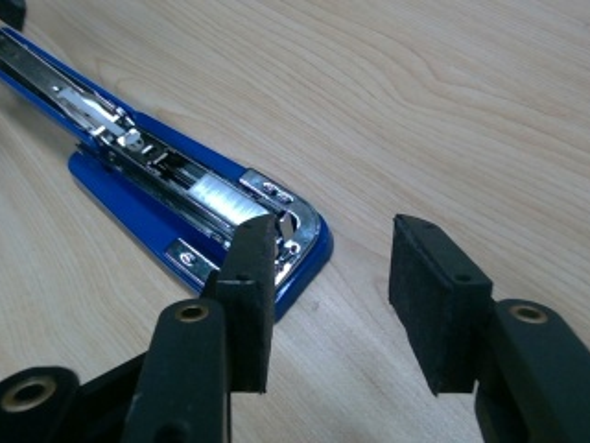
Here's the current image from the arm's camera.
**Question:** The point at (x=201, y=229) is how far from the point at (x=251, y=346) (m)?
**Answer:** 0.088 meters

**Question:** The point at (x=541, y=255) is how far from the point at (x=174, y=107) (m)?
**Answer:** 0.197 meters

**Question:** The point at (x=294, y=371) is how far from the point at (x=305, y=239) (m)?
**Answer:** 0.050 meters

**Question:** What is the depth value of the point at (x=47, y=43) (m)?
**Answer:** 0.273 meters

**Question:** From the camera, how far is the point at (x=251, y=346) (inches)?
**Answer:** 2.9 inches

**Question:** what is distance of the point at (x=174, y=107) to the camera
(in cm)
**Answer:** 22.7 centimeters

